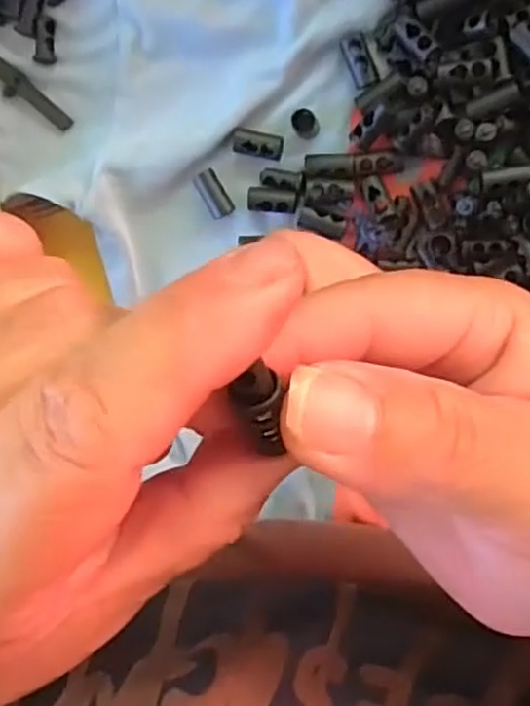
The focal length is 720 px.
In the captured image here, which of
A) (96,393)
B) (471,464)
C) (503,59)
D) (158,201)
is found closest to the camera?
(96,393)

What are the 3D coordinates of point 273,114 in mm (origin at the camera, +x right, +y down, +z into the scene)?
(3, -88, 263)

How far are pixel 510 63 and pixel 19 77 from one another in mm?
180

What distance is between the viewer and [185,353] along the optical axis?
10.2 cm

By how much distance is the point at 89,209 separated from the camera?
0.877 ft

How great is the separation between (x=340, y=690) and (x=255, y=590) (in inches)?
1.48

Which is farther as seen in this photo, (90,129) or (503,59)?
(90,129)

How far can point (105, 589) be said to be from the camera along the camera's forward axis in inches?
5.31

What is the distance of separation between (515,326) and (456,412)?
3.2 centimetres

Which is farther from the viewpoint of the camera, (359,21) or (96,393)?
(359,21)

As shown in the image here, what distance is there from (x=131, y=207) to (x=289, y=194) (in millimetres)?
60

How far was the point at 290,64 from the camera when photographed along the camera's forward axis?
255 millimetres

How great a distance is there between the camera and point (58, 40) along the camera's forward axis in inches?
10.58

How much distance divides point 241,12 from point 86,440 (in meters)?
0.21

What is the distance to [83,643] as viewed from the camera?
14.3 centimetres

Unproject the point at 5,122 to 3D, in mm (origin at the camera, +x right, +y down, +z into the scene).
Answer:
(-100, -89, 275)

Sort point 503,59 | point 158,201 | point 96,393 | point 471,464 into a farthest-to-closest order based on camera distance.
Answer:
point 158,201 > point 503,59 > point 471,464 > point 96,393

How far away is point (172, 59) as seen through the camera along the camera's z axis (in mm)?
263

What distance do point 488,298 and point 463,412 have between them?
0.03 metres

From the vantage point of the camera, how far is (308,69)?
258 mm

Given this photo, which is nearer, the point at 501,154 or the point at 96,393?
the point at 96,393

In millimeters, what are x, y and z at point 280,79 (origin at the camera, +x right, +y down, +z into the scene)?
(5, -99, 258)

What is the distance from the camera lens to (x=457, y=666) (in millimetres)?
221
